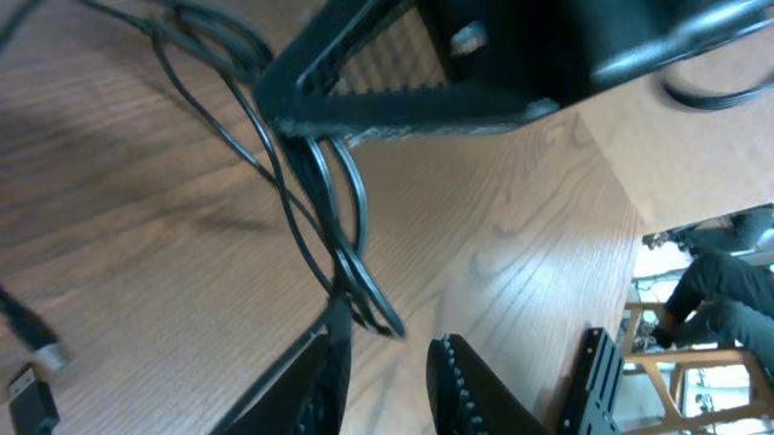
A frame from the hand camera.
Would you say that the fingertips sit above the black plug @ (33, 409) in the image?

yes

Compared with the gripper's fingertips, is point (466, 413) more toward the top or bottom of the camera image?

bottom

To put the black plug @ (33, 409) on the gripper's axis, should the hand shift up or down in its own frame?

down

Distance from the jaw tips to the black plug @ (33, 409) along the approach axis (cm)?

approximately 5.7 cm

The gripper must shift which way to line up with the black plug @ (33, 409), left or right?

left

